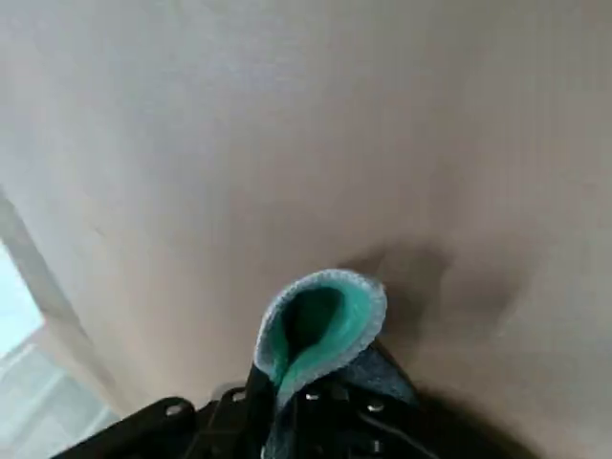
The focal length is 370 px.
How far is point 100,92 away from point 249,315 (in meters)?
0.12

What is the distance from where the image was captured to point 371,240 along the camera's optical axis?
114 mm

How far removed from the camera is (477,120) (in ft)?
0.26

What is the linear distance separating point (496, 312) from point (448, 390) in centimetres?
4.8

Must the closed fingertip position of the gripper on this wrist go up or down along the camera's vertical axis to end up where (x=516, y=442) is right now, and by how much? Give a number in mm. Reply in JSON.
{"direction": "down", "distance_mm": 21}

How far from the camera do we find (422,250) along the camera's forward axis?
0.11 metres

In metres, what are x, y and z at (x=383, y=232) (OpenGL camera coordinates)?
(0.023, -0.001, -0.109)

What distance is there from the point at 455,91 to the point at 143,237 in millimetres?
177

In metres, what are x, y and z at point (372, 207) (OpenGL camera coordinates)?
(0.019, 0.007, -0.106)

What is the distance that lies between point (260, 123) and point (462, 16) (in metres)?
0.06

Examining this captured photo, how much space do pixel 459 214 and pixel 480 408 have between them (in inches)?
3.22

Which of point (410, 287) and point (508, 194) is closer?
point (508, 194)

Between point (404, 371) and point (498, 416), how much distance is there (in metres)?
0.03

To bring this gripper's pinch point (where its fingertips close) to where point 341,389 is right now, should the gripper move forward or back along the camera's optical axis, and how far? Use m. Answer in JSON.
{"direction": "back", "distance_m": 0.037}

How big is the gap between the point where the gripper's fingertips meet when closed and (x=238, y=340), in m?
0.07

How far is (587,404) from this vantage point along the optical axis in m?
0.10

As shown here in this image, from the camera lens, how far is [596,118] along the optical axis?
0.07 metres

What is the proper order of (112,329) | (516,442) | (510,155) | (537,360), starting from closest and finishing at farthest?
1. (510,155)
2. (537,360)
3. (516,442)
4. (112,329)

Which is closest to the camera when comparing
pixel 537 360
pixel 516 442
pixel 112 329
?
pixel 537 360

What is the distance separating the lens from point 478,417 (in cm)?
13.5

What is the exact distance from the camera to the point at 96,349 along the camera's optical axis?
470 mm

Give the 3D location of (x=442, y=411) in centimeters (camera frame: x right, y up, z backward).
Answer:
(5.3, -7.1, -14.4)

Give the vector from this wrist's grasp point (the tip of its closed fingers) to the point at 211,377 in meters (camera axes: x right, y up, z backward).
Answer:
(-0.063, -0.055, -0.122)

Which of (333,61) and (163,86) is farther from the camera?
(163,86)

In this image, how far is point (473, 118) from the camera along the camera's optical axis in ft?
0.26

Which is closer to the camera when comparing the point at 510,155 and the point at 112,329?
the point at 510,155

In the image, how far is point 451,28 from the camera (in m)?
0.07
